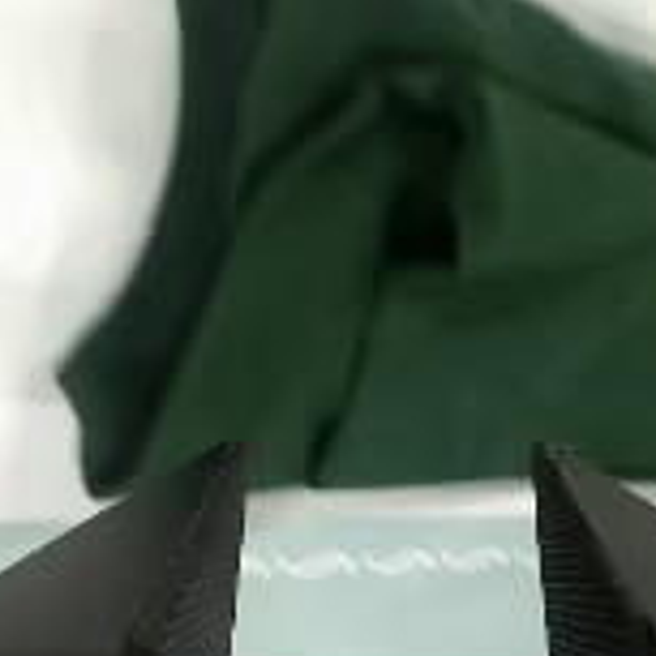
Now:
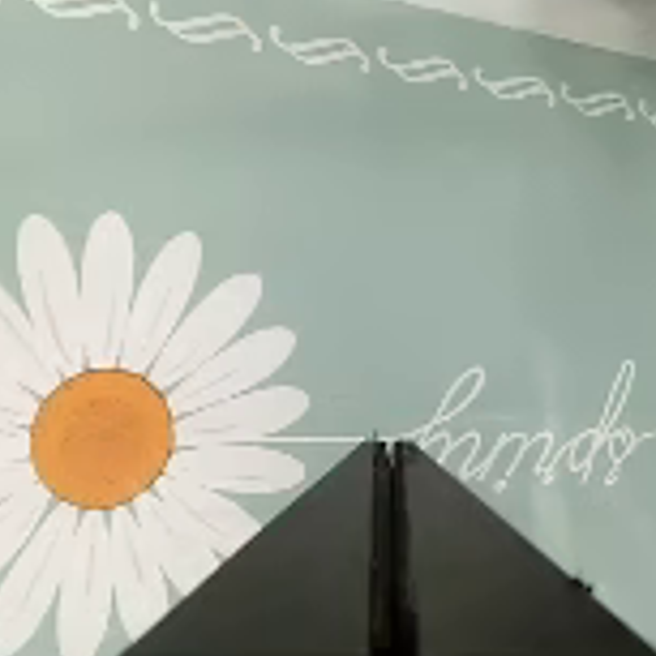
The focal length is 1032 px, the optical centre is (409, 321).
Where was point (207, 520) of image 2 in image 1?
out of view
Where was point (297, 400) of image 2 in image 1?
out of view
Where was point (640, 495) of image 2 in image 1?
out of view
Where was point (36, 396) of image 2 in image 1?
out of view
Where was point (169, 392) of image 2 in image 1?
out of view
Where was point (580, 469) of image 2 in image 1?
out of view
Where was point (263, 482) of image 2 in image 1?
out of view
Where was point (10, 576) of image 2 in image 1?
out of view
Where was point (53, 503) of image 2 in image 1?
out of view
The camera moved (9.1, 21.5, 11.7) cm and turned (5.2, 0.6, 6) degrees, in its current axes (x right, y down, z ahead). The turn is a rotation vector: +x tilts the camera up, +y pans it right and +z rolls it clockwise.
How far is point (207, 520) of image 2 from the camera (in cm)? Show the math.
In image 1: out of view, so can't triangulate
Depth: about 29.1 cm
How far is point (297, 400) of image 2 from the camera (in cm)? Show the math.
In image 1: out of view, so can't triangulate
Depth: about 30.4 cm
